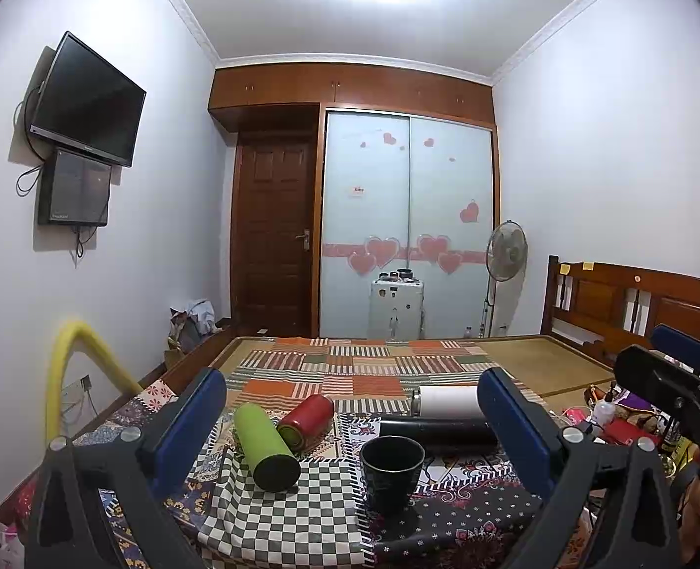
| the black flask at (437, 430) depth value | 0.41 m |
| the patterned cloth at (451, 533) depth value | 0.25 m |
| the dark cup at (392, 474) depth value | 0.27 m |
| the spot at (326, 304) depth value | 2.46 m |
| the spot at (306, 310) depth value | 3.04 m |
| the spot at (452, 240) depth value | 2.43 m |
